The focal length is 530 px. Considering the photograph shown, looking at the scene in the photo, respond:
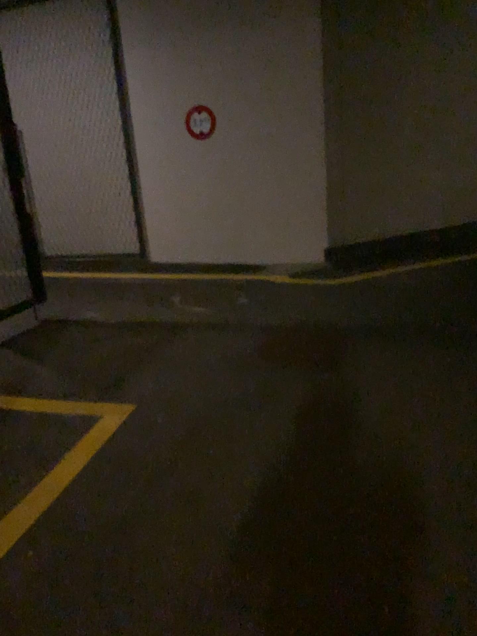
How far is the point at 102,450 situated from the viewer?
286 cm

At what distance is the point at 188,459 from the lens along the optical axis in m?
2.71

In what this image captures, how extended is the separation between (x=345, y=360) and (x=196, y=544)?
2013mm

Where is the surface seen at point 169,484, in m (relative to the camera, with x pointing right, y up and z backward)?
(-0.32, -0.82, -2.52)

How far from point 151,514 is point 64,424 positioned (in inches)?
42.4

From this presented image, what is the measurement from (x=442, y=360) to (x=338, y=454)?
4.61 ft

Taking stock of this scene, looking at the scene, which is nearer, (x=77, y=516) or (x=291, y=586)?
(x=291, y=586)

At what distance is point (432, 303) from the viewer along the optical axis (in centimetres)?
489

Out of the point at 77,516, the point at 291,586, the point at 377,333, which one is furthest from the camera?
the point at 377,333

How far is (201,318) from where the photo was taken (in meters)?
4.97

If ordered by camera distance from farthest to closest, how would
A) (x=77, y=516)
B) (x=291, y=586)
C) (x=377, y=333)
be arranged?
(x=377, y=333), (x=77, y=516), (x=291, y=586)

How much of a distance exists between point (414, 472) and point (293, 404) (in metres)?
0.89

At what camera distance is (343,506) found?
228cm

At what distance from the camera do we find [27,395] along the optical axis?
3.57 m

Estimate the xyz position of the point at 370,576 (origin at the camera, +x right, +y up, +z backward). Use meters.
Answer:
(0.47, -0.94, -1.89)

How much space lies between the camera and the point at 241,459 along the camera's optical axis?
2.67 meters

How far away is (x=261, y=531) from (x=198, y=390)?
1413 mm

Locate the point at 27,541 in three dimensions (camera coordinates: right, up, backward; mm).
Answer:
(-871, -956, -2217)

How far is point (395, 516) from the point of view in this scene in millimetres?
2193

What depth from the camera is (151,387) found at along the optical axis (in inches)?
140

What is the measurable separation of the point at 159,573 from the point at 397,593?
850 millimetres
